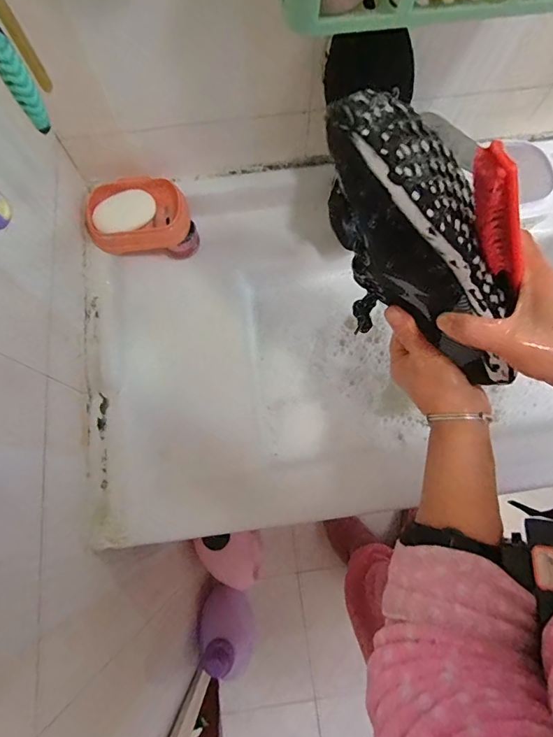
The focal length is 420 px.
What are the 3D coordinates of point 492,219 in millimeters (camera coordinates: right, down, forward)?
(137, -94, 265)

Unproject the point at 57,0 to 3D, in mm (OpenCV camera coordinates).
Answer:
(-188, -317, 356)

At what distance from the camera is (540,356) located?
29.7 cm

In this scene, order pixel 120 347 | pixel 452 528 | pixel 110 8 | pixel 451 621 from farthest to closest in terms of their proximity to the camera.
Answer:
pixel 120 347
pixel 110 8
pixel 452 528
pixel 451 621

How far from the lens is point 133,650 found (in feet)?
2.261

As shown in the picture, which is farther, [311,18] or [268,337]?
[268,337]

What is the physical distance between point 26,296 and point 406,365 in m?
0.357

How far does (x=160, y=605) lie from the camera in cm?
84.5

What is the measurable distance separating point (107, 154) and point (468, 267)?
460 millimetres

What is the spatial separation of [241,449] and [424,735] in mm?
360

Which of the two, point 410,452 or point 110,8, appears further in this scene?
point 410,452

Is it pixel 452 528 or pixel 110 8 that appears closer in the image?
pixel 452 528

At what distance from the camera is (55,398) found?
1.396 ft

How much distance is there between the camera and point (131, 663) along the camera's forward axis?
664mm

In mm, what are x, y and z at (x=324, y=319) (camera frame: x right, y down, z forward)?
(69, -71, 602)

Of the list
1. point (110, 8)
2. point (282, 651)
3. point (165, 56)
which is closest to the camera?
point (110, 8)

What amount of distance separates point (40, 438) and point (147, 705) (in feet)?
1.710

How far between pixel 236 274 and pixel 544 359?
415 millimetres

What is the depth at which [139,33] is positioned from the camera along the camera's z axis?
0.402 metres

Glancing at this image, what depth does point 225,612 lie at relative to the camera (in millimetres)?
1048

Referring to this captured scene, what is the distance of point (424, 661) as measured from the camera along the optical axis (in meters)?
0.269

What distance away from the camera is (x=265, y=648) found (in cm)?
107.2

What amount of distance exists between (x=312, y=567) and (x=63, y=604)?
2.897 feet
